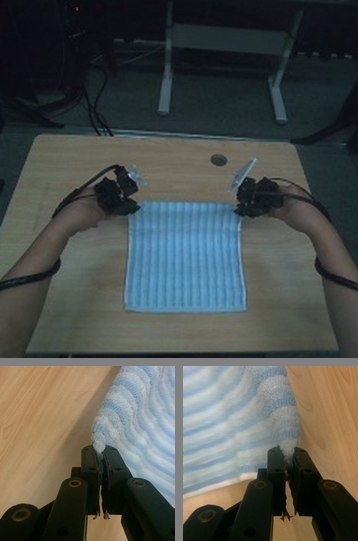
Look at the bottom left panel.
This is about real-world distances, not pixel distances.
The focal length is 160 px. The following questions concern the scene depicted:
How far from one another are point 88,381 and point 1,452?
5.80 inches

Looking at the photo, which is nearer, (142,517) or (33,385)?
(142,517)

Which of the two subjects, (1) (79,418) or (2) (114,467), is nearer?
(2) (114,467)

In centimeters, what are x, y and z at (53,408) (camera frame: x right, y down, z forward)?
(-4.5, -5.9, 20.7)

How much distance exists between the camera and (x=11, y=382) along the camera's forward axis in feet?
0.72

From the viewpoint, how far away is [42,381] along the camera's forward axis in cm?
21.5

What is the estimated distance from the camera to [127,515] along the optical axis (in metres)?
0.08

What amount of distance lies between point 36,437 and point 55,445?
0.095 ft

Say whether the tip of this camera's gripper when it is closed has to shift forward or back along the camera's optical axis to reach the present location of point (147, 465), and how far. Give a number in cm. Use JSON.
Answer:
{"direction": "forward", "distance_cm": 6.8}

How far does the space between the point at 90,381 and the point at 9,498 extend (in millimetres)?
182

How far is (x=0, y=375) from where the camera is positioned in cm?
22.2

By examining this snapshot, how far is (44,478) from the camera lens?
0.19 m

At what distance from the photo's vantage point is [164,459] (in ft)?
0.59

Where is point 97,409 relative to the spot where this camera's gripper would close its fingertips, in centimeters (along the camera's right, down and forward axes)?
(0.6, -6.3, 8.7)

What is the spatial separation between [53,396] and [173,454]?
0.16 m

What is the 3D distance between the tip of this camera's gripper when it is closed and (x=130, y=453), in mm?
76

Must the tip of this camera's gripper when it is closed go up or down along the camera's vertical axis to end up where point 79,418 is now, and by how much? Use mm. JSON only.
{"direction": "up", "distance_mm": 52}

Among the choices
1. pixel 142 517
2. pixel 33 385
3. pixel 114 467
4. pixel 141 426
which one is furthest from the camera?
pixel 33 385

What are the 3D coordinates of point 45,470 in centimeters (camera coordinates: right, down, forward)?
(-5.2, 2.1, 19.4)

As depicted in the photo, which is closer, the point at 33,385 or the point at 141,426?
the point at 141,426

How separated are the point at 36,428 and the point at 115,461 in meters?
0.15

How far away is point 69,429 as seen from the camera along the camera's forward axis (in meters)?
0.20

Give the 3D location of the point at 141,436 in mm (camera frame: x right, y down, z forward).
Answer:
(61, -19, 180)

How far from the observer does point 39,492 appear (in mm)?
190

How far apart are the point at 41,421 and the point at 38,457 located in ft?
0.15

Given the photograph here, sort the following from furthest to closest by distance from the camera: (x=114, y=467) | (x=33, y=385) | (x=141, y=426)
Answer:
(x=33, y=385) > (x=141, y=426) > (x=114, y=467)

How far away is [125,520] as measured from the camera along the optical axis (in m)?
0.08
